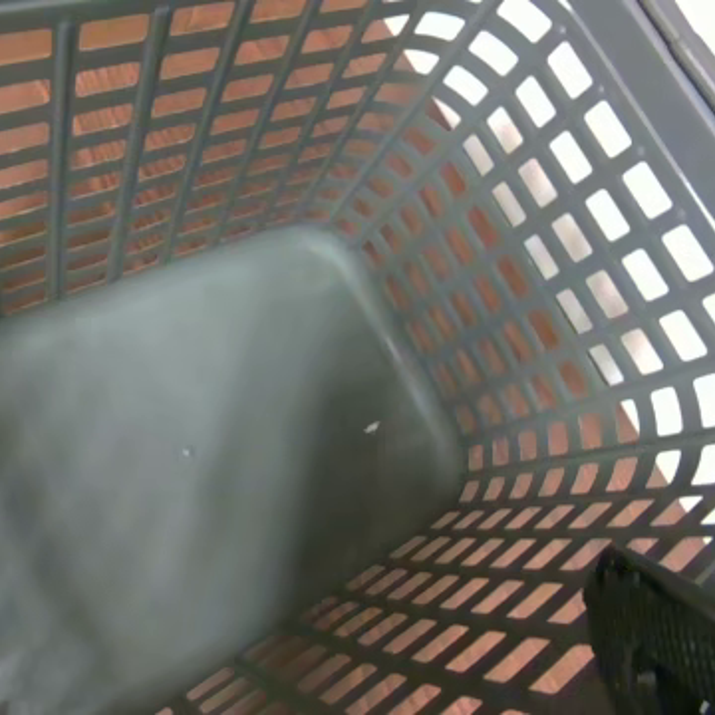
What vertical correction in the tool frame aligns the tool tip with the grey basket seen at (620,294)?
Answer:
down: 0.043 metres
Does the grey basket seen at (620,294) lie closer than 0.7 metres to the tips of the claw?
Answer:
yes
